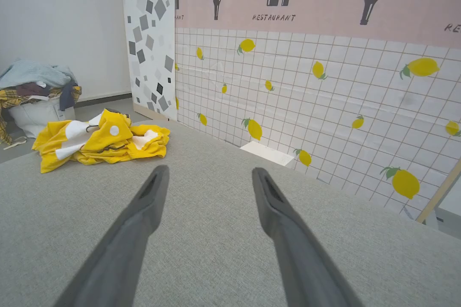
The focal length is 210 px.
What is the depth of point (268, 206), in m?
0.082
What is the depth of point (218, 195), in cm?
33.6
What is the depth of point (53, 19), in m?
1.392
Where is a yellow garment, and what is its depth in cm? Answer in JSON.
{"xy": [95, 141], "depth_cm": 38.2}
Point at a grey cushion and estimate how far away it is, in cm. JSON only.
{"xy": [27, 218], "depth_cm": 29.6}
